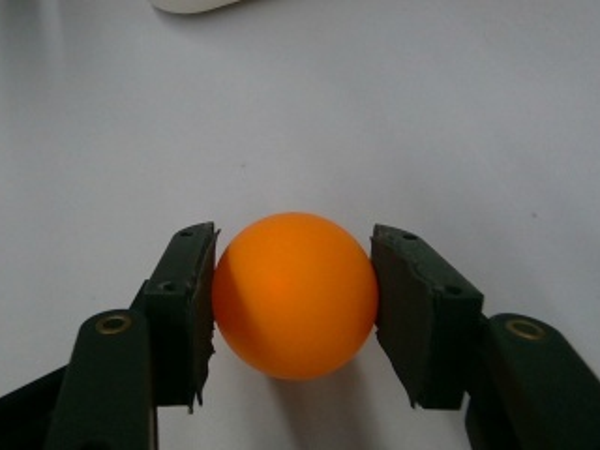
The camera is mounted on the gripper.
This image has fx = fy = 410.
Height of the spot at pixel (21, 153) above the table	0 cm.
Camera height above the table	13 cm.
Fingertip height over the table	3 cm.
